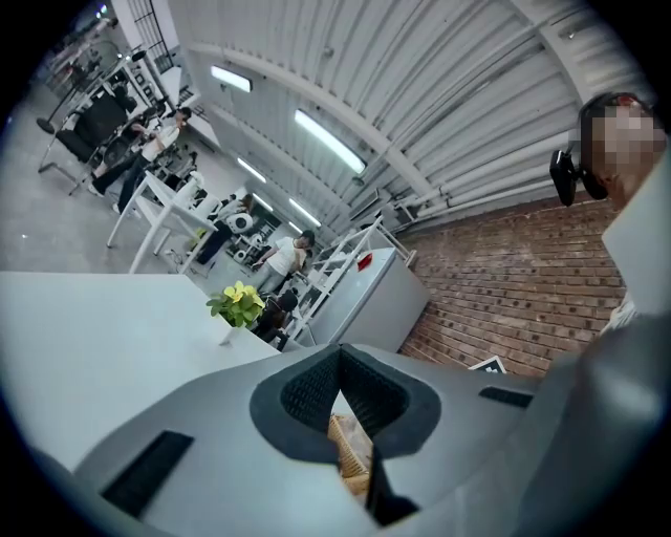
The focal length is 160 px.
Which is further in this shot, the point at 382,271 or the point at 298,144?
the point at 298,144

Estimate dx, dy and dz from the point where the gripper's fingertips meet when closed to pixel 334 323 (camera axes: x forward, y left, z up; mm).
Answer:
(927, 21, -329)

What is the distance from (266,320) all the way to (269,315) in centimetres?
5.3

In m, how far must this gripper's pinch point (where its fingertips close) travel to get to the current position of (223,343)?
0.369

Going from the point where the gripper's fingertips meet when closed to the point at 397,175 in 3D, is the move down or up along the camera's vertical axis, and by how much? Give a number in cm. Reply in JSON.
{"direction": "up", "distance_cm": 143.3}

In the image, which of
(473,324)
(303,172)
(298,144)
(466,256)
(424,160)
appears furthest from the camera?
(303,172)

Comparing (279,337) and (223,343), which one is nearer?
(223,343)

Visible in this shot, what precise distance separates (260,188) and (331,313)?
464.7cm

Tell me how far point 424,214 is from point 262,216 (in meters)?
4.180

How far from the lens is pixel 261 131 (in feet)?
9.389

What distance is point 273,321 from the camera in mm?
1315

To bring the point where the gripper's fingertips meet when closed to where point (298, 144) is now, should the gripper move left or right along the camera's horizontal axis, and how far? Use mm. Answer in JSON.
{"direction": "left", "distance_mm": 800}

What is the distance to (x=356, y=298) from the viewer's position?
1030 millimetres

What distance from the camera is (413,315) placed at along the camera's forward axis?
1129 mm

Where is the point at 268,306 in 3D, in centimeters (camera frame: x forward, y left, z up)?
(129.4, 59.1, -34.5)

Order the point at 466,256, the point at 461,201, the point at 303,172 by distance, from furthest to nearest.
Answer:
the point at 303,172 → the point at 461,201 → the point at 466,256

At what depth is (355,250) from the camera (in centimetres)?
159.0

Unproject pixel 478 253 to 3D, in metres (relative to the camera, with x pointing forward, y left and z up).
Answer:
(1.099, -1.226, 0.120)

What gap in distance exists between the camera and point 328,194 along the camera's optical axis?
3.557 metres

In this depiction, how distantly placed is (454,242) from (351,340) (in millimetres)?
1439

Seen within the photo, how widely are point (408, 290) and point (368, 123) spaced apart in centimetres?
204.8

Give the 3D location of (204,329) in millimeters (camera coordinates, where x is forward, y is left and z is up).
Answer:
(304, 320, -152)

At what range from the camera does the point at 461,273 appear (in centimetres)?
114.6

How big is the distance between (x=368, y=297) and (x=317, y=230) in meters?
3.886

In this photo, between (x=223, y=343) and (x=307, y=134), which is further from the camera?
(x=307, y=134)

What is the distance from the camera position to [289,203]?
14.286 ft

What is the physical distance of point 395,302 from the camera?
3.523 feet
